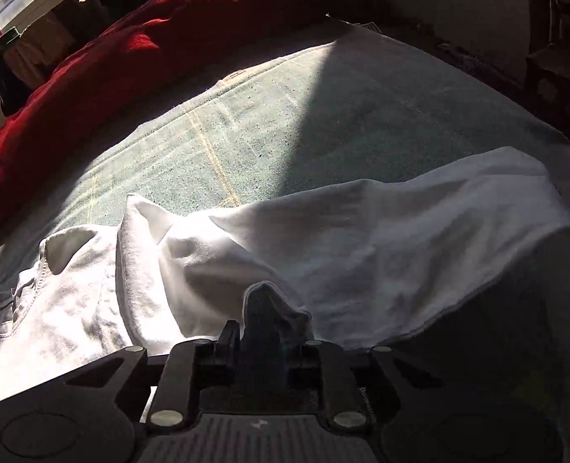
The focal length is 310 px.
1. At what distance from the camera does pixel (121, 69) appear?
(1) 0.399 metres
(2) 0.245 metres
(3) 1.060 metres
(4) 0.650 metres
1
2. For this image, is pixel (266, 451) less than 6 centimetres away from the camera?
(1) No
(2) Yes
2
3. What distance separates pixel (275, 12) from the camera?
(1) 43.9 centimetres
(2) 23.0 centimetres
1
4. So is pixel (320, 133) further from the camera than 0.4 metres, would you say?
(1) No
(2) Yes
1
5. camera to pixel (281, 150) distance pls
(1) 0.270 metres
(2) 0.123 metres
1
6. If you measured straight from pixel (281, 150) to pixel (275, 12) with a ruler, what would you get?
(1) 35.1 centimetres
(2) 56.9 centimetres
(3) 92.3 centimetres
1
